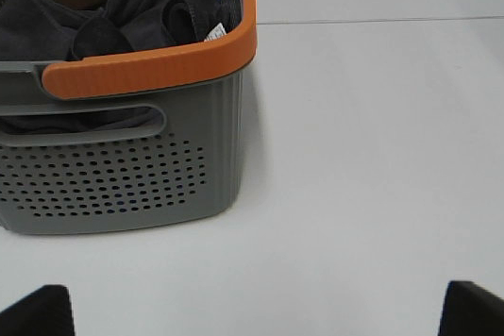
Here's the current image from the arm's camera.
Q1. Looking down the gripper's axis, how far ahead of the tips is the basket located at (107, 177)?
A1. 0.258 m

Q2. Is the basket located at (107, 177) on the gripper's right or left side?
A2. Left

